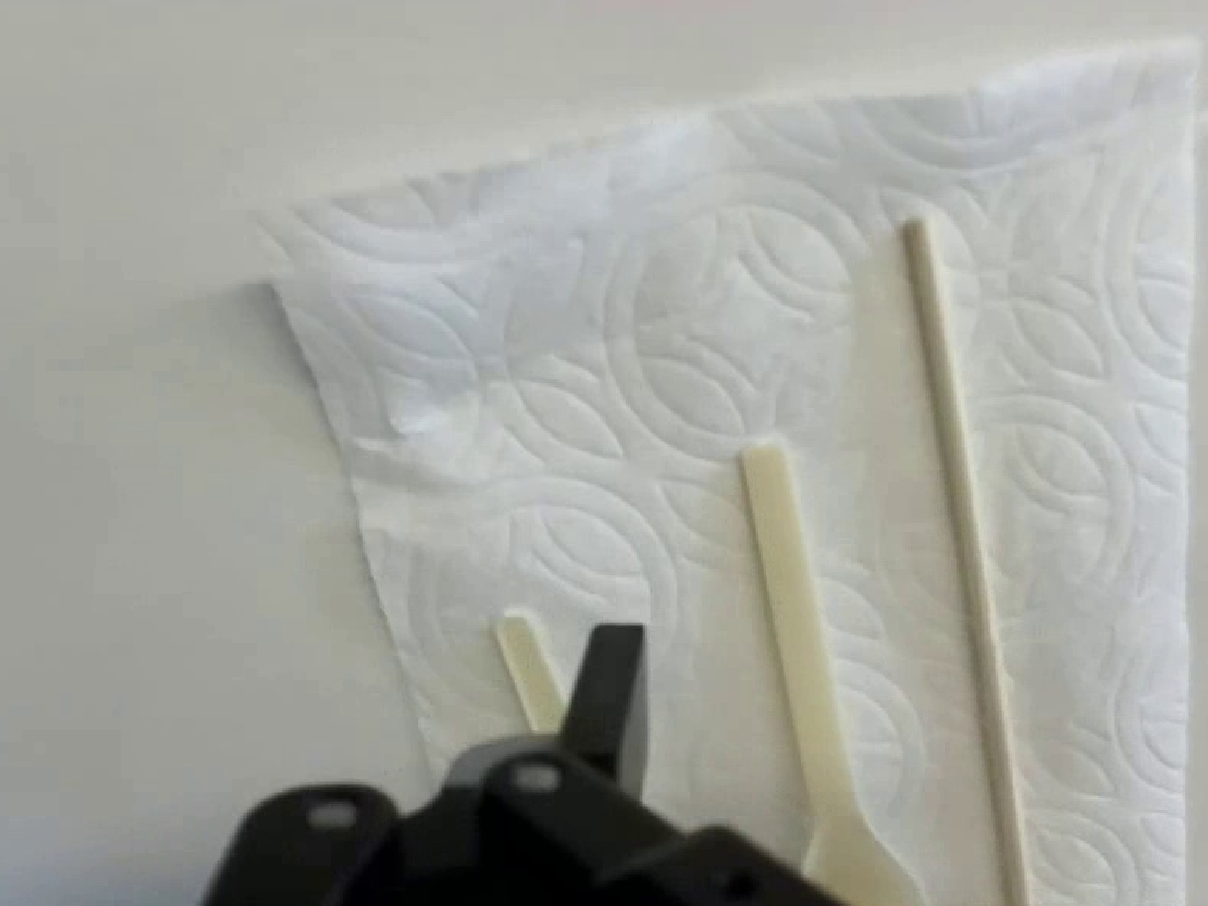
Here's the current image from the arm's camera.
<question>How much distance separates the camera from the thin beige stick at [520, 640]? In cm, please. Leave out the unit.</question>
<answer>24.7</answer>
